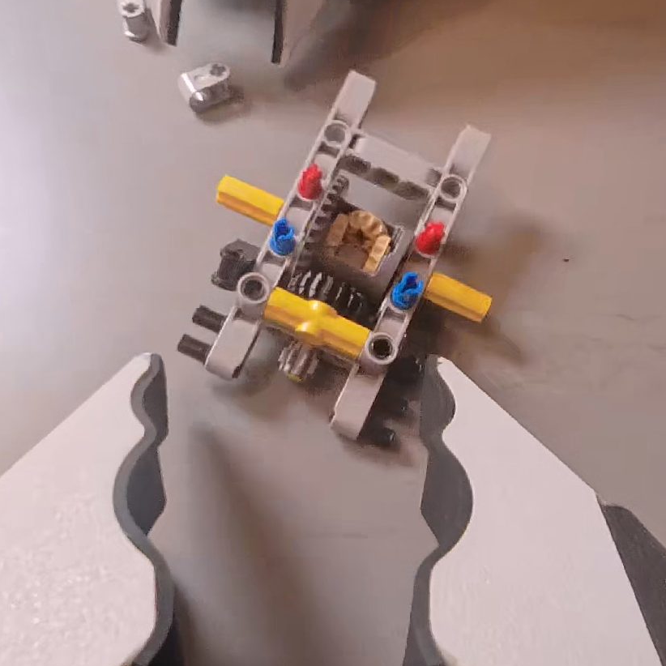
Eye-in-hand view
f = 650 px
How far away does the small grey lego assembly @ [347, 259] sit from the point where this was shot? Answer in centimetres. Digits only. 16.1
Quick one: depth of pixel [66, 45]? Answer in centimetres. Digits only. 21.3
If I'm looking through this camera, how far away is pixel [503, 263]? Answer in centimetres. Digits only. 18.7
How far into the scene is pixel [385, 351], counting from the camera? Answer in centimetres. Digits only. 15.3
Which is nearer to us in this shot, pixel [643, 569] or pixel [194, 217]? pixel [643, 569]
